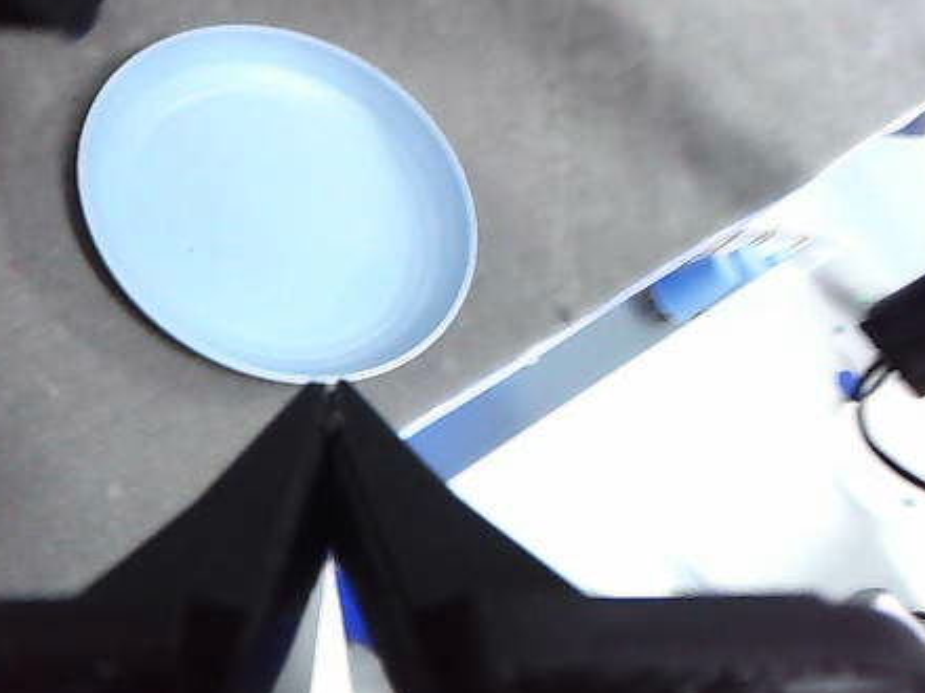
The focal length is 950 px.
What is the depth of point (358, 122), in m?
0.510
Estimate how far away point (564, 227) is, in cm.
53.5
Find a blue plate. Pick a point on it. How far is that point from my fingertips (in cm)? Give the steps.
Where the fingertips would meet: at (334, 448), depth ≈ 12.3 cm
Blue plate: at (280, 208), depth ≈ 46.6 cm
Ahead = object depth - fingertip depth = 46.6 - 12.3 = 34.3 cm
Right of the fingertips ≈ -2.4 cm
Down from the fingertips ≈ -3.5 cm
Straight-line distance = sqrt(ahead^2 + right^2 + down^2) = sqrt(34.3^2 + (-2.4)^2 + (-3.5)^2) = 34.6 cm
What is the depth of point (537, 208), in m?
0.534
